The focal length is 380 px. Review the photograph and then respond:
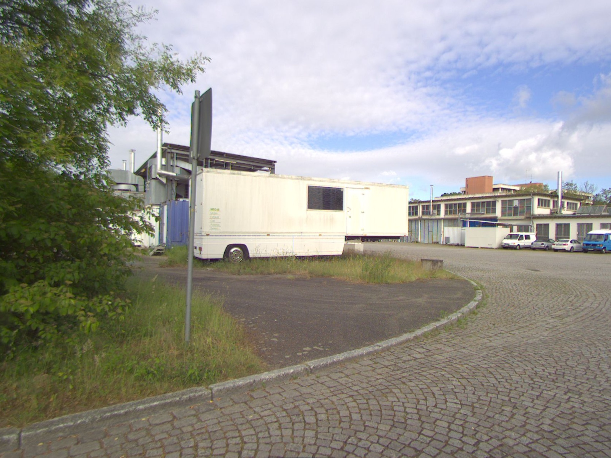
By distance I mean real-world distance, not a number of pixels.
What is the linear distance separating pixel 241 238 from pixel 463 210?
54.1 metres

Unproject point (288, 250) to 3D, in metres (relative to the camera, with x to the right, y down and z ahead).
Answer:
(-0.73, 0.85, 15.80)

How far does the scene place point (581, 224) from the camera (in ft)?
153

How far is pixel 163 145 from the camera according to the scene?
25672 millimetres

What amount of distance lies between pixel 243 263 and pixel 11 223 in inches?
402

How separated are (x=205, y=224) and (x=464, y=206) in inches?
2173

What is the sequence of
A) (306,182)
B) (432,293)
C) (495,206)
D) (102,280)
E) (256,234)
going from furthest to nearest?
1. (495,206)
2. (306,182)
3. (256,234)
4. (432,293)
5. (102,280)

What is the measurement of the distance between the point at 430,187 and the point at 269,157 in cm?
4351

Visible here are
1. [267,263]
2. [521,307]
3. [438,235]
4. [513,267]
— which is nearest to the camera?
[521,307]

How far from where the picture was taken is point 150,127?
5.69 m

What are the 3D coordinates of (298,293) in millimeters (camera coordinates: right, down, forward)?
(-164, 1395, 8474)

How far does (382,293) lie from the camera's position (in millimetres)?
8790

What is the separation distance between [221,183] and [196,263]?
3.06m

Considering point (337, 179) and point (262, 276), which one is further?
point (337, 179)

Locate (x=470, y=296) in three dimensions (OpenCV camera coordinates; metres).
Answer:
(3.76, 1.49, 8.61)

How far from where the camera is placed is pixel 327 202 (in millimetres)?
19541

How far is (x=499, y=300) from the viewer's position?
879cm

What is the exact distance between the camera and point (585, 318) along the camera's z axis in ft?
23.4

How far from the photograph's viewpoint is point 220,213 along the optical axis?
14376 mm

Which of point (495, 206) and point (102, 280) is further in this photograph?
point (495, 206)

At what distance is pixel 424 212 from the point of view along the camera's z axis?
67.8m

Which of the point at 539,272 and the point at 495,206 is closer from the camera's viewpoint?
the point at 539,272

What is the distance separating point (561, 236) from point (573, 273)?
31.8 meters
